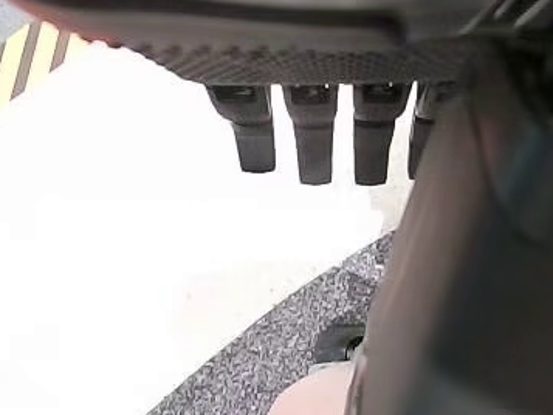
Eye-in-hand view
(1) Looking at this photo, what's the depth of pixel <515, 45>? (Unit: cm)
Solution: 5.7cm
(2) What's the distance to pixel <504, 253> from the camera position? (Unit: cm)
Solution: 5.9cm
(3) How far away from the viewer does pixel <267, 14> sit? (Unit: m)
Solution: 0.060m
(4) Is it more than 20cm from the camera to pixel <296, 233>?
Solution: Yes
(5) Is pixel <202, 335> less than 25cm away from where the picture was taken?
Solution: No
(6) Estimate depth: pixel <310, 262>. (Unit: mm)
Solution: 516mm
